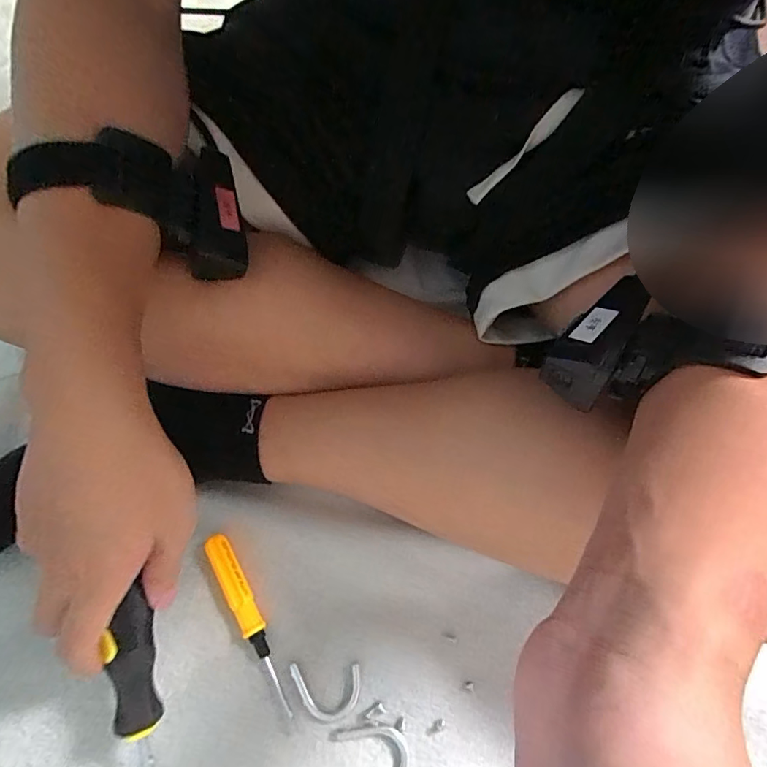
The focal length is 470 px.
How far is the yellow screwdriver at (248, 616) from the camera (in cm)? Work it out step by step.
Opposite edges: (208, 537), (293, 717)
True span across the line of sight ≈ 12.8 cm
Span in pixels = √((293 - 208)² + (717 - 537)²) = 199 px
Depth = focal length × true span / span in pixels = 470 × 12.8 / 199 = 30.2 cm
